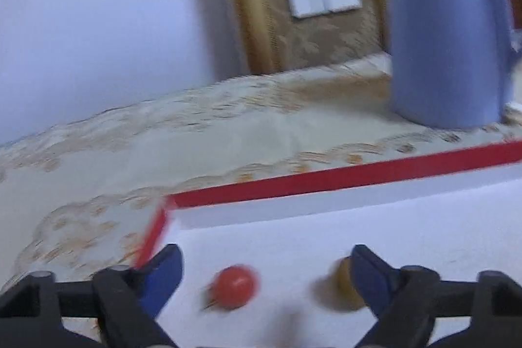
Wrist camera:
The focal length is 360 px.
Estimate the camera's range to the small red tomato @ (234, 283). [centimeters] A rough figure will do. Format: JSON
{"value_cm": 20}
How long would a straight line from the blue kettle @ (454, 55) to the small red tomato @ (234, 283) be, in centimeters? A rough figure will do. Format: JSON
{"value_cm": 28}
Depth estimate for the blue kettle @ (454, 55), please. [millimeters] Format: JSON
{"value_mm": 304}
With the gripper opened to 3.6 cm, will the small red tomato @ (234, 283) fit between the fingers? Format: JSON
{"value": true}
